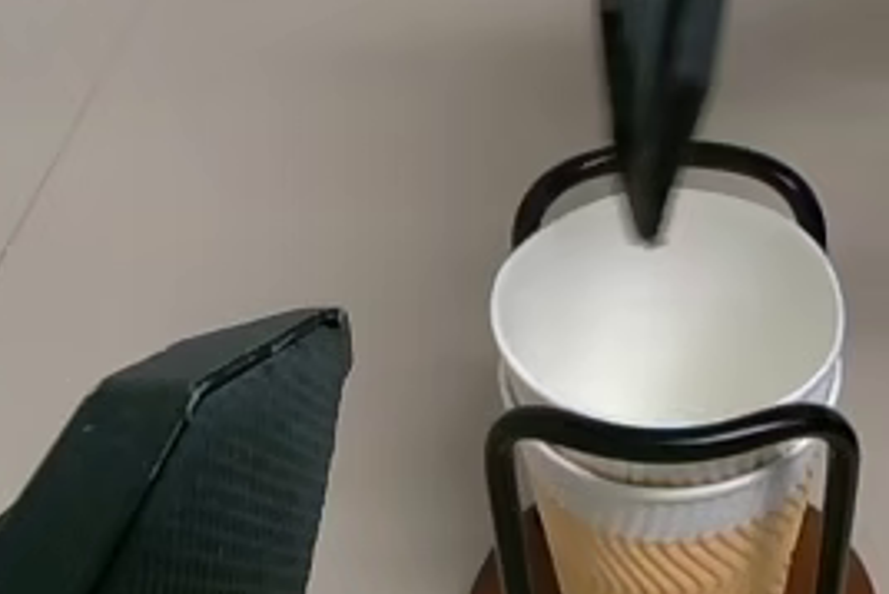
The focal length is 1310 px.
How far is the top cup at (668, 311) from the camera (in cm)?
27.0
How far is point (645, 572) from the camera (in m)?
0.273
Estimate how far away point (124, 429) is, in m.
0.074
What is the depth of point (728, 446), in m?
0.224
